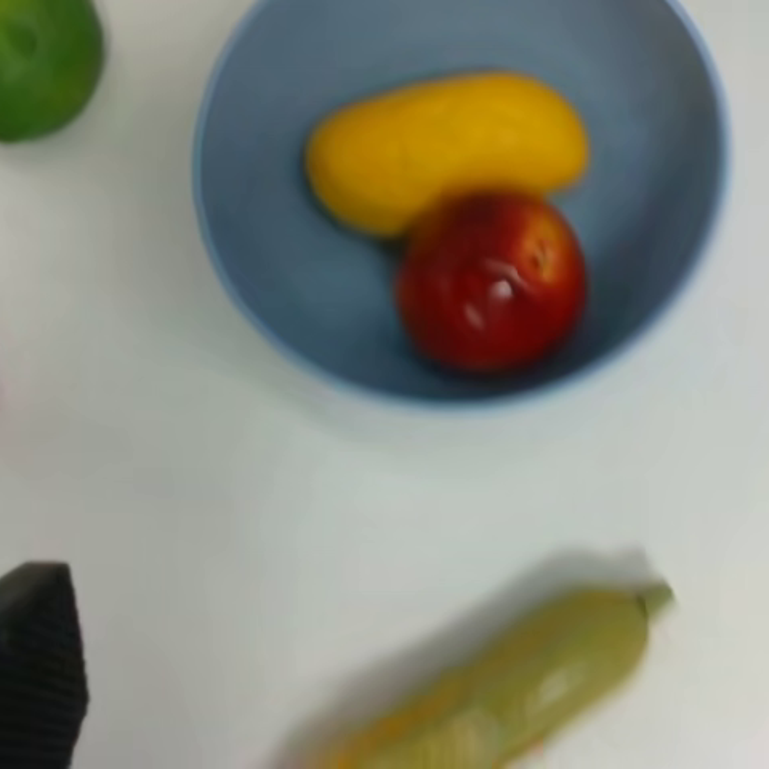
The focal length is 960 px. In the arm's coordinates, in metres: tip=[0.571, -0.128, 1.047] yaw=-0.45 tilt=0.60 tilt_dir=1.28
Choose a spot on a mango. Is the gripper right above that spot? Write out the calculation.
Mango: pixel (406, 148)
Where the gripper would land: (524, 598)
Gap right in the picture ≈ -0.039 m
Gap up in the picture ≈ 0.172 m
Picture right, in the arm's axes = (cos(yaw), sin(yaw)) = (cos(-0.45), sin(-0.45)) = (0.900, -0.435)
Picture up, in the arm's axes = (-sin(yaw), cos(yaw)) = (0.435, 0.900)
Move = gap right × picture right + gap up × picture up = -0.039 × (0.900, -0.435) + 0.172 × (0.435, 0.900) = (0.040, 0.172) m
New position = tip + move = (0.571, -0.128) + (0.040, 0.172) = (0.611, 0.044) m
Distance to move = √(0.040² + 0.172²) = 0.177 m
Lined up (within 0.02 m)? 0.177 ≥ 0.02, so no
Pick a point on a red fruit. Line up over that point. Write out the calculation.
Red fruit: pixel (492, 279)
Where the gripper would land: (524, 598)
Gap right in the picture ≈ -0.006 m
Gap up in the picture ≈ 0.116 m
Picture right, in the arm's axes = (cos(yaw), sin(yaw)) = (cos(-0.45), sin(-0.45)) = (0.900, -0.435)
Picture up, in the arm's axes = (-sin(yaw), cos(yaw)) = (0.435, 0.900)
Move = gap right × picture right + gap up × picture up = -0.006 × (0.900, -0.435) + 0.116 × (0.435, 0.900) = (0.045, 0.107) m
New position = tip + move = (0.571, -0.128) + (0.045, 0.107) = (0.616, -0.021) m
Distance to move = √(0.045² + 0.107²) = 0.116 m
Lined up before the move (within 0.02 m)? 0.116 ≥ 0.02, so no
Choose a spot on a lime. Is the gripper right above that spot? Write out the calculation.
Lime: pixel (21, 60)
Where the gripper would land: (524, 598)
Gap right in the picture ≈ -0.193 m
Gap up in the picture ≈ 0.216 m
Picture right, in the arm's axes = (cos(yaw), sin(yaw)) = (cos(-0.45), sin(-0.45)) = (0.900, -0.435)
Picture up, in the arm's axes = (-sin(yaw), cos(yaw)) = (0.435, 0.900)
Move = gap right × picture right + gap up × picture up = -0.193 × (0.900, -0.435) + 0.216 × (0.435, 0.900) = (-0.080, 0.278) m
New position = tip + move = (0.571, -0.128) + (-0.080, 0.278) = (0.491, 0.150) m
Distance to move = √((-0.080)² + 0.278²) = 0.289 m
Lined up (within 0.02 m)? 0.289 ≥ 0.02, so no
